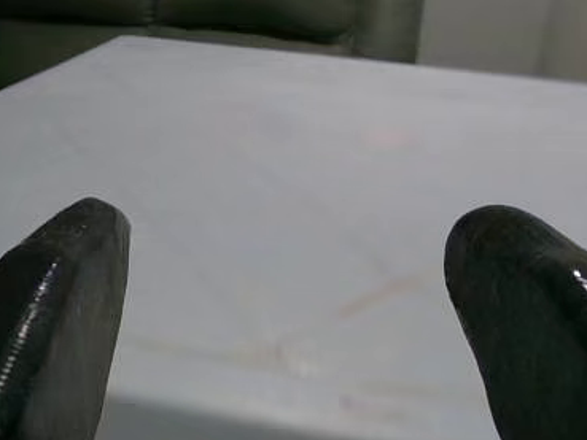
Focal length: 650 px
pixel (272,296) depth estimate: 0.322 m
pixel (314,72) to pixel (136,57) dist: 0.238 m
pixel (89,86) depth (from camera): 0.719 m
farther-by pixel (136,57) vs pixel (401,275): 0.474 m
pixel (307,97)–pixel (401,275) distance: 0.468 m
